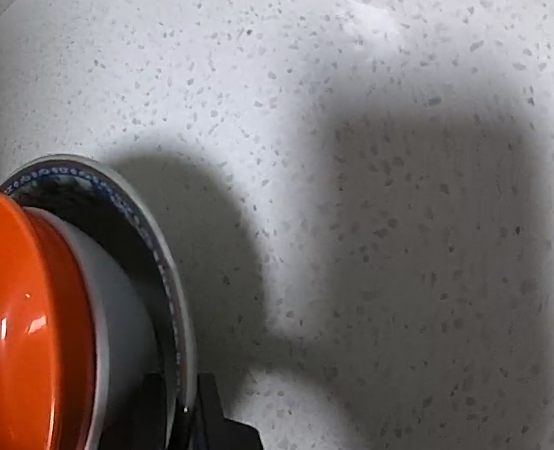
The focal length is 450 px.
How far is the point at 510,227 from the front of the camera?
4.79 inches

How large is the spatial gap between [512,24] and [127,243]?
6.17 inches

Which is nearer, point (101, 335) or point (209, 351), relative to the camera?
point (101, 335)

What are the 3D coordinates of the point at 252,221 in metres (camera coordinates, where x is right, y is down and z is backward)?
(-0.009, -0.001, -0.162)

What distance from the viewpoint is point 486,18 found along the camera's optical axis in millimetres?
138

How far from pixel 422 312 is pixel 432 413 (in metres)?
0.030

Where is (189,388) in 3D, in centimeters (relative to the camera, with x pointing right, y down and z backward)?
(-2.2, 4.2, -10.8)

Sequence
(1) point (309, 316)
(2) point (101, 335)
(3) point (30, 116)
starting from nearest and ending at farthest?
(2) point (101, 335) → (1) point (309, 316) → (3) point (30, 116)

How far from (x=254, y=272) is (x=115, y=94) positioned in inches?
5.07

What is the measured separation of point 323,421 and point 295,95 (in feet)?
0.382

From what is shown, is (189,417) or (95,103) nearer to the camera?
(189,417)

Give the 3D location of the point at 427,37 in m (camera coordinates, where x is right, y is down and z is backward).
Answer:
(0.058, -0.068, -0.147)

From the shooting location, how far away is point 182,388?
108 mm

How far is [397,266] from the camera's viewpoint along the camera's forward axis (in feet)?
0.442

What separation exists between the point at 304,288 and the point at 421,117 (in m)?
0.070

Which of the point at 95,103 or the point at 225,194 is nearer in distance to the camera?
the point at 225,194

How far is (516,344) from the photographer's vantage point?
11.3 cm

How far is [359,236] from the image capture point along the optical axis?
14.2 centimetres

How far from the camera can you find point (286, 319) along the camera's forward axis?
146 mm

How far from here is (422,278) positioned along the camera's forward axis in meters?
0.130

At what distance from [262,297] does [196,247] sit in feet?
0.117

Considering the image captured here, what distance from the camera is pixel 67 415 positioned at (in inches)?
3.50

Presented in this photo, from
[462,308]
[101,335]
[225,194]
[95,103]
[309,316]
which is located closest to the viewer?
[101,335]
